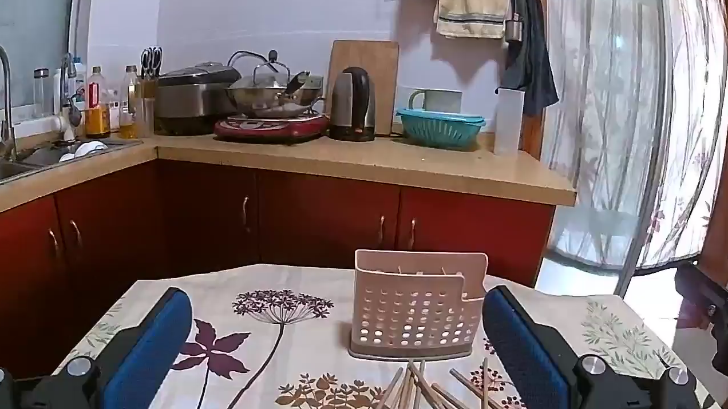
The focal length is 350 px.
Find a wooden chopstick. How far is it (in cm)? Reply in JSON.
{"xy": [495, 405], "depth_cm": 35.4}
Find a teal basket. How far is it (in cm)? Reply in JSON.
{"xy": [431, 128], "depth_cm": 101.7}
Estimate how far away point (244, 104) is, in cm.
102.8
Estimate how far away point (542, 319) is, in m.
0.52
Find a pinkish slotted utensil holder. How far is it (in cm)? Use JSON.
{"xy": [416, 302], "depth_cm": 42.0}
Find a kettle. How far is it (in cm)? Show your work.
Pixel: (352, 92)
Edges: (331, 104), (375, 104)
Size in pixels = 375 − 331 = 44 px
Actual size ≈ 13.7 cm
Depth = focal length × actual size ÷ size in pixels = 350 × 13.7 ÷ 44 = 109.0 cm
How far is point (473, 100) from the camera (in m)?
1.19
